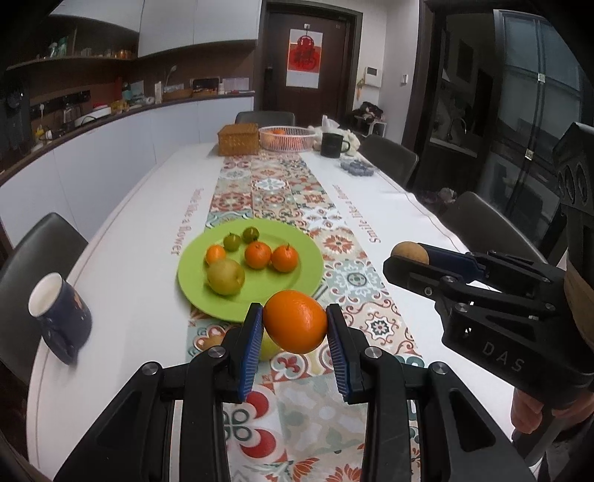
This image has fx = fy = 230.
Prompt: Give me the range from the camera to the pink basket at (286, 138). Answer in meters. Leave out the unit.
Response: 0.821

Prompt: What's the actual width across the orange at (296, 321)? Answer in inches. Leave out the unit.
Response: 1.4

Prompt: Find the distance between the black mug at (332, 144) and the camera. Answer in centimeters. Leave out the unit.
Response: 82.6

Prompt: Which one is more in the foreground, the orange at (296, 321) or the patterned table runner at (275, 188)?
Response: orange

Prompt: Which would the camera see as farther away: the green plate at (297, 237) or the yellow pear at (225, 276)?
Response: green plate

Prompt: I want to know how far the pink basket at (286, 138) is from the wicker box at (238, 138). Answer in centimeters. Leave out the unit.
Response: 18.6

